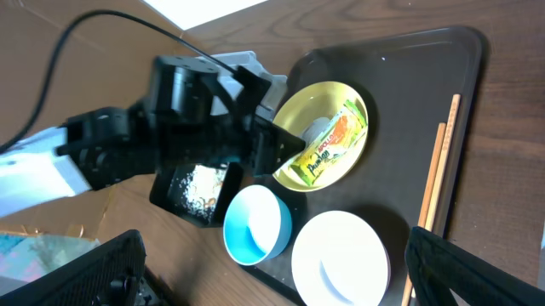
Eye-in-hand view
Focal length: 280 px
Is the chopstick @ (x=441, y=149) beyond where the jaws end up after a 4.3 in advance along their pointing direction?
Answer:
yes
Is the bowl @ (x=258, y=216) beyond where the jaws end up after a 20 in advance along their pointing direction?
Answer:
no
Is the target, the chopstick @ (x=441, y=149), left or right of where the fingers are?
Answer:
right
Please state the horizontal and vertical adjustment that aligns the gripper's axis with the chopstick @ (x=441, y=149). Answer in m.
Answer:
0.198 m to the right, 0.059 m down
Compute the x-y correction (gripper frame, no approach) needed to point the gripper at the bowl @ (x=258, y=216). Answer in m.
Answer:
0.022 m to the left, 0.221 m down
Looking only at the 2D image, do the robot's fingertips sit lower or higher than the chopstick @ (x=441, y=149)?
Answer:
lower
